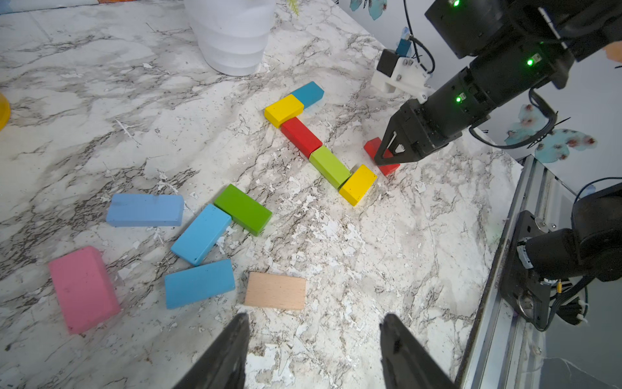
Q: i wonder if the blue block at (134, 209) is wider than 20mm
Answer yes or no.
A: yes
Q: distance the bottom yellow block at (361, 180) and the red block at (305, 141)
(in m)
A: Close to 0.099m.
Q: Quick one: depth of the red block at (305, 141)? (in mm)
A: Close to 321mm.
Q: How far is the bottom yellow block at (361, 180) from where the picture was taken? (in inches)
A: It's 12.6in away.
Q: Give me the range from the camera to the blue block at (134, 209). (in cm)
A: It's 21.6cm away.
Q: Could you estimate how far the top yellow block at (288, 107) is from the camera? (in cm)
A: 34.2cm from the camera.
